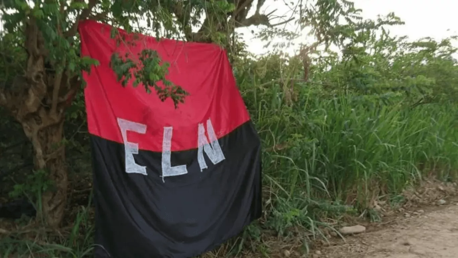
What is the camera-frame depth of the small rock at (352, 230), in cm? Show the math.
Edge pixels: (338, 231), (365, 228)
Actual size across the view: about 23.0 cm
Size in pixels = sqrt((365 - 338)^2 + (231 - 228)^2) = 27 px
Focal length: about 400 px
Depth = focal length * actual size / size in pixels = 400 * 23.0 / 27 = 340.7 cm
